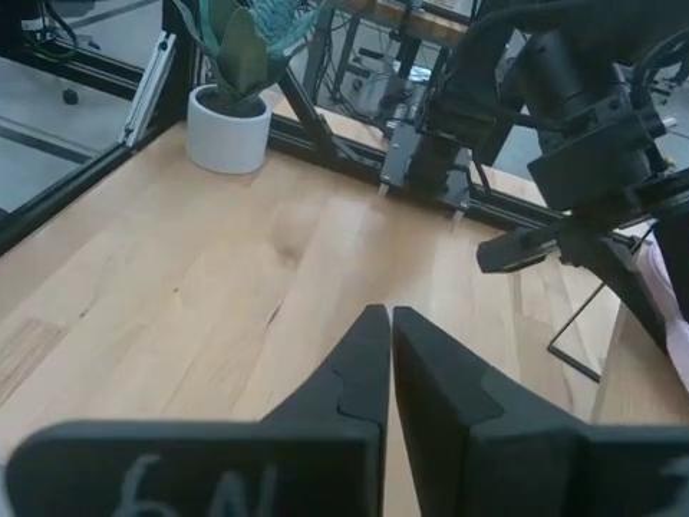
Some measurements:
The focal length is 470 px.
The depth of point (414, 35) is 172.7 centimetres.
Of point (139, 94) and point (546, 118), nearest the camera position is point (546, 118).
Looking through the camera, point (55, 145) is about 190.4 centimetres away.
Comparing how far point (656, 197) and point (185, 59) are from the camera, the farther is point (185, 59).
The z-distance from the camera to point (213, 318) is 39.9 centimetres.
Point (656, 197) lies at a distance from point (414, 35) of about 167.4 centimetres.
